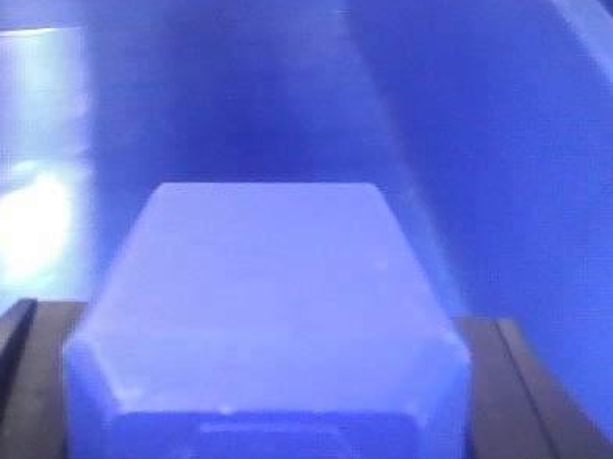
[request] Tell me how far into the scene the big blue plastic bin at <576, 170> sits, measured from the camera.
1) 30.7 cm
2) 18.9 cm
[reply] 1) 30.7 cm
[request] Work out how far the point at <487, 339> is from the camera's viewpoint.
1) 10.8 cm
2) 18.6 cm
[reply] 1) 10.8 cm
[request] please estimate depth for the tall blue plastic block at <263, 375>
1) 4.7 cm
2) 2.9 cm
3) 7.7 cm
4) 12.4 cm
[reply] 3) 7.7 cm
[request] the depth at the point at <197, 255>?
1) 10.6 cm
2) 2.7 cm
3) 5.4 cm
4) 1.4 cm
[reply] 1) 10.6 cm
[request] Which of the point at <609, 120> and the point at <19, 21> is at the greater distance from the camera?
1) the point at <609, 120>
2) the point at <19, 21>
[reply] 2) the point at <19, 21>
